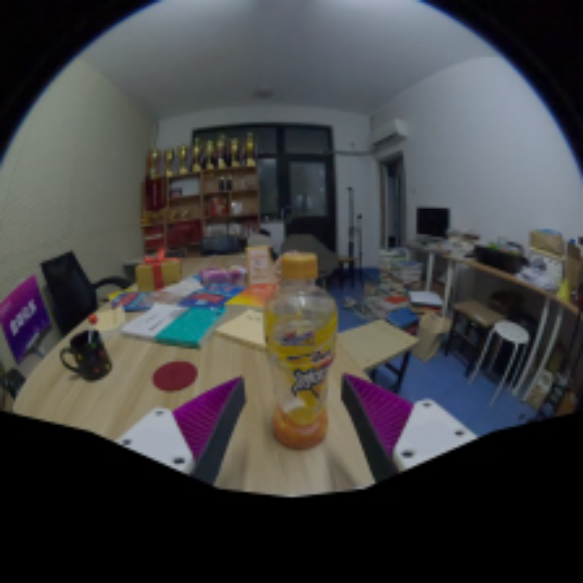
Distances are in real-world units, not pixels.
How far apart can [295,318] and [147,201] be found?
3.605 m

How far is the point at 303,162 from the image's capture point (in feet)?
10.766

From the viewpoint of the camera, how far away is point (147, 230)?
2.868 meters

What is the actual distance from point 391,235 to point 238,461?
4.249 m

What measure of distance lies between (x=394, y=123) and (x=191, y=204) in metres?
3.202

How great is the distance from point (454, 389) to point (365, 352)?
0.906 metres

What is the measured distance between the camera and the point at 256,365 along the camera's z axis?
0.403m

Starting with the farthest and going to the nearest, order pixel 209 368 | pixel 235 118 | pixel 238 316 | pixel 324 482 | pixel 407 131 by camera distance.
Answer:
pixel 235 118
pixel 407 131
pixel 238 316
pixel 209 368
pixel 324 482

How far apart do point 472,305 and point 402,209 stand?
2448 millimetres

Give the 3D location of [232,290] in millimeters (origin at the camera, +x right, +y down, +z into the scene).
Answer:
(-202, -1, 769)

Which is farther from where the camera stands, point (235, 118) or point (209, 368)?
point (235, 118)

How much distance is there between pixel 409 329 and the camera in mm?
1653

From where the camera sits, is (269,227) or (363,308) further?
(269,227)

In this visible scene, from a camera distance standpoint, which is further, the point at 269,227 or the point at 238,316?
the point at 269,227

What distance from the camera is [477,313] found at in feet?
3.920

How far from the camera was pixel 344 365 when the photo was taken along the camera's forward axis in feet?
1.282

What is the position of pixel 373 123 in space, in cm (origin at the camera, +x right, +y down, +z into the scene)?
(147.0, -299.5, 305.2)

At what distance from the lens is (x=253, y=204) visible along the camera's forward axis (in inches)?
124.85

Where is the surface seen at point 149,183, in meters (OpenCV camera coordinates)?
(-2.150, -1.619, 2.657)

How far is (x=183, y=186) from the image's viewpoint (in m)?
2.873

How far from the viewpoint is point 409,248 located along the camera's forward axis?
2684mm

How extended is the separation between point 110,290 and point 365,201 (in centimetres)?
408.5

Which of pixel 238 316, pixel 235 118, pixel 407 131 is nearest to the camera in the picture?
pixel 238 316
